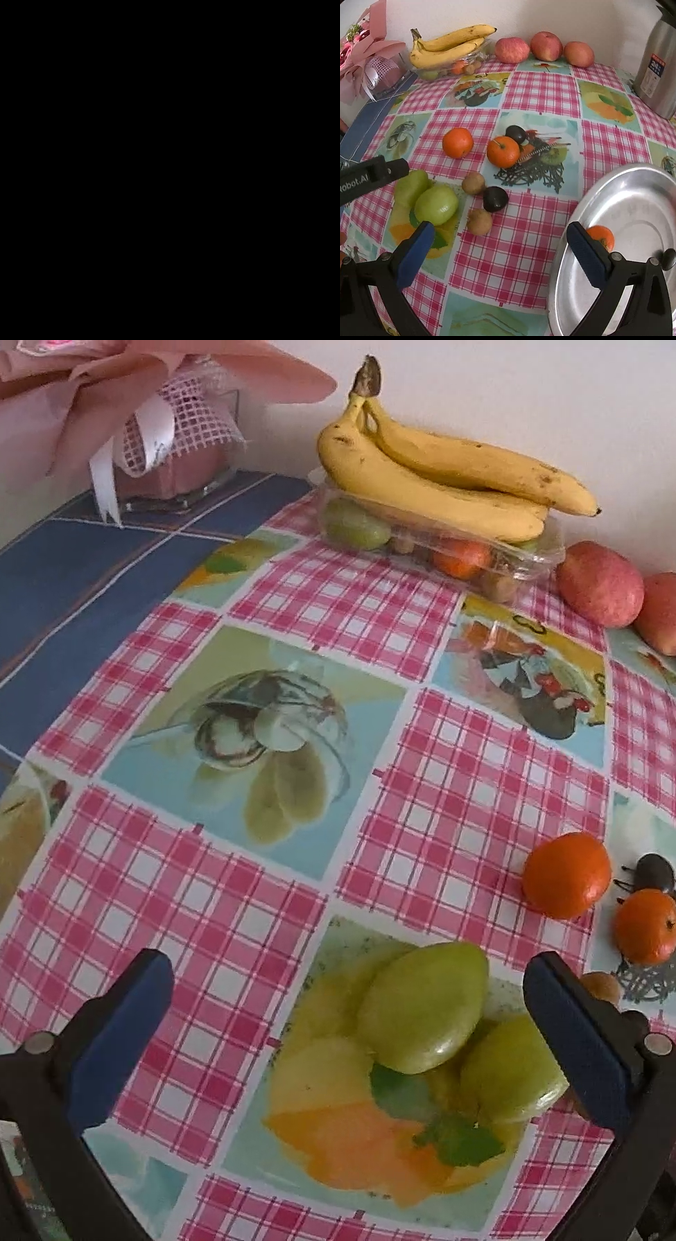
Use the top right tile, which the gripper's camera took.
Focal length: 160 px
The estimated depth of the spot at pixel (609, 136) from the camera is 19.5 centimetres.
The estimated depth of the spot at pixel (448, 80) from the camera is 30.9 centimetres.
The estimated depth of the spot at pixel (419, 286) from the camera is 12.7 centimetres.
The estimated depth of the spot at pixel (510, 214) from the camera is 16.4 centimetres.
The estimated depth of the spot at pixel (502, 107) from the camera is 23.8 centimetres.
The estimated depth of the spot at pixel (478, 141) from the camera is 21.4 centimetres.
